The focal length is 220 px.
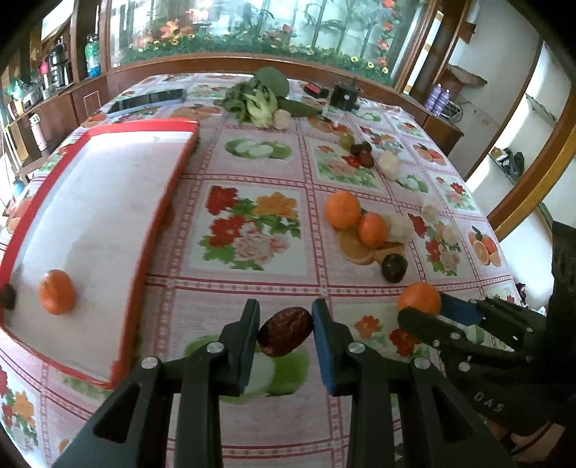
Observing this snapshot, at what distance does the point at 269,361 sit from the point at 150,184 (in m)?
0.207

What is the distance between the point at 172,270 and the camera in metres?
0.158

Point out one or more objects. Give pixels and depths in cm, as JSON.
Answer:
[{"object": "floral tablecloth", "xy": [259, 158], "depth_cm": 25.2}, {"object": "red-rimmed tray", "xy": [158, 212], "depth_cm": 15.4}, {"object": "dark plum", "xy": [394, 268], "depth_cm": 18.2}, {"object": "dark red date", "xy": [285, 331], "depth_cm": 10.4}]

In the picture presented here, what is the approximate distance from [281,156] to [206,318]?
0.209m

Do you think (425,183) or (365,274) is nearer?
(365,274)

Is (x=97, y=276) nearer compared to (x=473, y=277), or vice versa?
(x=97, y=276)

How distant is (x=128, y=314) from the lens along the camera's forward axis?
0.353 feet

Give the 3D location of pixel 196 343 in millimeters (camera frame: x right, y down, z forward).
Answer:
(-61, 66, 134)

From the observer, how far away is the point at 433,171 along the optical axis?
34.7 centimetres

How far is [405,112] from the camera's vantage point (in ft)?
1.690

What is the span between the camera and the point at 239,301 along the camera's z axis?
158 mm

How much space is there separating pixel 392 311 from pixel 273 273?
0.113 m

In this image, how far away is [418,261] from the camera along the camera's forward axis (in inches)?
8.54

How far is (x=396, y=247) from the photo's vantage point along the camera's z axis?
0.221m

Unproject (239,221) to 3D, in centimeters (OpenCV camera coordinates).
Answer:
(-4.1, -2.4, 19.6)

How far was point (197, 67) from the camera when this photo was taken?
0.809 metres

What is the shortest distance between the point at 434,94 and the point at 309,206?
4.916 ft
